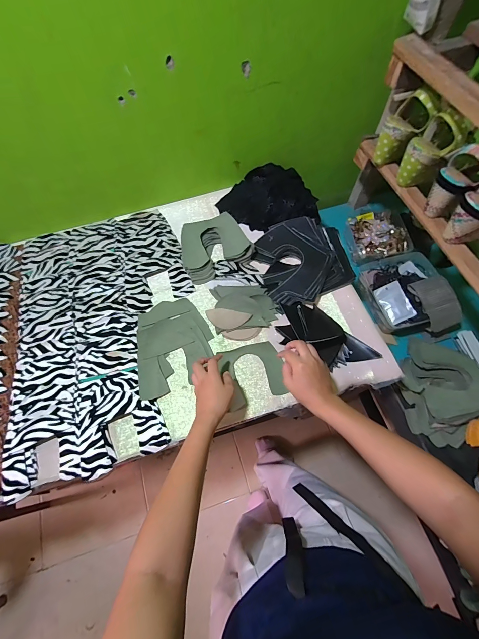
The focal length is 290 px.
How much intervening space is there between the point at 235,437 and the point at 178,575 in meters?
0.977

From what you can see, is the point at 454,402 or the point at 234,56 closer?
the point at 234,56

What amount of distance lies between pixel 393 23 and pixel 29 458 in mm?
1128

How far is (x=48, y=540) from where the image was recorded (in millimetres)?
1112

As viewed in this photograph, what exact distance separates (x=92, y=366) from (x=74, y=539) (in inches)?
40.66

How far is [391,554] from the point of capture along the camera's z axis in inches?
17.61

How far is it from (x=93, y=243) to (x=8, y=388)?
0.384m

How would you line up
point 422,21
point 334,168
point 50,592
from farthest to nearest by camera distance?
point 50,592, point 334,168, point 422,21

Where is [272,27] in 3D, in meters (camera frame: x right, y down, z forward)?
(0.063, -0.548, 0.535)

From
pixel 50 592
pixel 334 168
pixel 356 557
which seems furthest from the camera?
pixel 50 592

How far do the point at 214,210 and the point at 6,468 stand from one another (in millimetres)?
724

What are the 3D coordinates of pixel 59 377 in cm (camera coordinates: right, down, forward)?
(-37.3, 12.0, 59.0)

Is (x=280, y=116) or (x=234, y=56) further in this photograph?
(x=280, y=116)

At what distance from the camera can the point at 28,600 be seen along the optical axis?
1055 millimetres

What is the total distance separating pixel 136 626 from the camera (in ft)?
0.749

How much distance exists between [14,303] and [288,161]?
802 millimetres

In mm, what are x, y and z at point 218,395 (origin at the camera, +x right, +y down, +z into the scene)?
(-34, 125, 469)

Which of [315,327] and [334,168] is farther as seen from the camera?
[334,168]

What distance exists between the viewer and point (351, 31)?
586 millimetres

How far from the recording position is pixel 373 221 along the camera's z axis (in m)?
0.831

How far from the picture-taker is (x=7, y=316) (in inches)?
25.99

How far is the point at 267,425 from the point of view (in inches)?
49.17

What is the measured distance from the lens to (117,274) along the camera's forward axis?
0.692 meters
